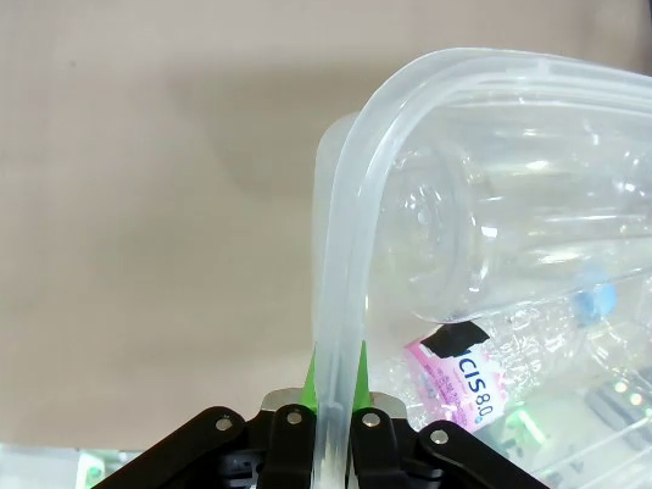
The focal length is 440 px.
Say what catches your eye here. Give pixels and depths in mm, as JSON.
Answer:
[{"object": "pink bottle label", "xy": [463, 378], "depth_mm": 199}]

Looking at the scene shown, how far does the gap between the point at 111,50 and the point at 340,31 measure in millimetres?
163

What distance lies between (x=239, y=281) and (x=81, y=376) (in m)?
0.165

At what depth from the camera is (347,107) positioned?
316 mm

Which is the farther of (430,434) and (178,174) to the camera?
(178,174)

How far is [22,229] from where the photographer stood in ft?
0.911

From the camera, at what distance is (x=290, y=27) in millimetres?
287

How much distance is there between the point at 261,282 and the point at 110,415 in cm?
18.9

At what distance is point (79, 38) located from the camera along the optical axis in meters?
0.249

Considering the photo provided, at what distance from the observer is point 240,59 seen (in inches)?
11.24

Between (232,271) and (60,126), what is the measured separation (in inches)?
6.68

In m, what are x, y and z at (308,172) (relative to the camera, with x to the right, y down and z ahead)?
(-0.012, -0.053, 0.324)

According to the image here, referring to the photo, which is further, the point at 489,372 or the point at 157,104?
the point at 157,104

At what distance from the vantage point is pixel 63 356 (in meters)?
0.316

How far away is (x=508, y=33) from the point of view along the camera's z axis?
0.328m

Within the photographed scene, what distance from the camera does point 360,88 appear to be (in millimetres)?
314

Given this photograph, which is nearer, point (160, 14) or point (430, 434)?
point (430, 434)

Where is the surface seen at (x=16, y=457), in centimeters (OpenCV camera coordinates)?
(-39.2, 26.8, 41.4)
